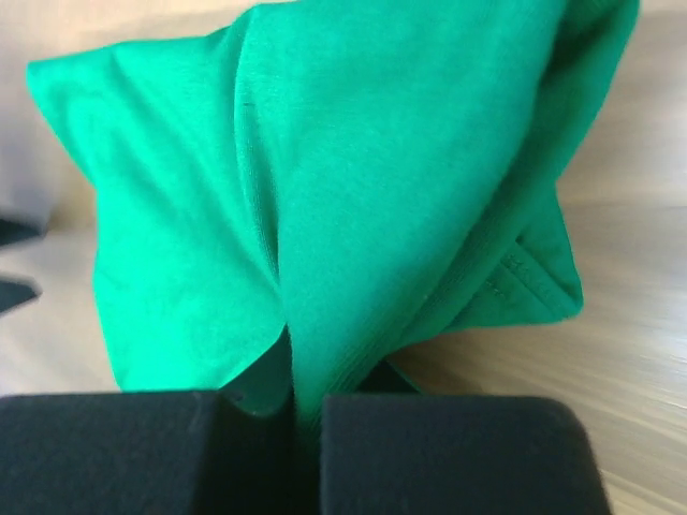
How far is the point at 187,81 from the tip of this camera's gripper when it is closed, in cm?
11.0

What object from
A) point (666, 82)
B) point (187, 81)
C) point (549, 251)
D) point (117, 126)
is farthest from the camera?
point (117, 126)

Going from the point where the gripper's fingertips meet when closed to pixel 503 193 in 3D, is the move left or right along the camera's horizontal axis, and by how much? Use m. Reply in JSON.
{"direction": "right", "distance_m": 0.049}

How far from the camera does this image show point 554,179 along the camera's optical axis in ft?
0.38

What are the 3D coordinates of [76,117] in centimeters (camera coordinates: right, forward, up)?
(-13.3, 20.6, 7.0)

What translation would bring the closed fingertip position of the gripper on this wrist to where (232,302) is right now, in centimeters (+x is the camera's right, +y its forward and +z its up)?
(-4.4, 3.5, 0.1)

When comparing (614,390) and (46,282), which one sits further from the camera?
(46,282)

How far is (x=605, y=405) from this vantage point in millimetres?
137

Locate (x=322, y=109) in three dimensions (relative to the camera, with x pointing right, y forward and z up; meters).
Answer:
(-0.008, 0.133, 0.047)

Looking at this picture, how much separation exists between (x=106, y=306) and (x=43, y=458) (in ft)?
0.74

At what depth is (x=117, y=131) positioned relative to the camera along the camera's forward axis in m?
0.20

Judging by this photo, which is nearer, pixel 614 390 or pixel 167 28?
pixel 614 390

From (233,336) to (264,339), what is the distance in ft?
0.06

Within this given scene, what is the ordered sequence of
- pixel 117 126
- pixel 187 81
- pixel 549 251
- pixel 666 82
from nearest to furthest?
pixel 666 82 → pixel 549 251 → pixel 187 81 → pixel 117 126

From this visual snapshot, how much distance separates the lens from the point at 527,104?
10.3cm

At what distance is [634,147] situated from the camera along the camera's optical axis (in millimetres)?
110

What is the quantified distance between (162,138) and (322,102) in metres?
0.09

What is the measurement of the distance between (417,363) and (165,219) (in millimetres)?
128

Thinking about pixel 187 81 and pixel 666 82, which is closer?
pixel 666 82

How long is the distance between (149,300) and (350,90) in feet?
0.48

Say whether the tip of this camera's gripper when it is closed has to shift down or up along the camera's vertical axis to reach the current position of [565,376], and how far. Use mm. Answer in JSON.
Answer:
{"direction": "down", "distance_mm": 20}

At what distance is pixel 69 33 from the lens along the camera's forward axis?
21.1 centimetres

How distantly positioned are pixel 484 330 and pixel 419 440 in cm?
12.7

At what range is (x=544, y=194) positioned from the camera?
0.12m

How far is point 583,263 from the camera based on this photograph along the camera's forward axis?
0.13m

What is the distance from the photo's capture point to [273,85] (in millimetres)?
142

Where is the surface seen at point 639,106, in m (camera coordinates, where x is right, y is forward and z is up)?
(0.075, 0.107, 0.039)
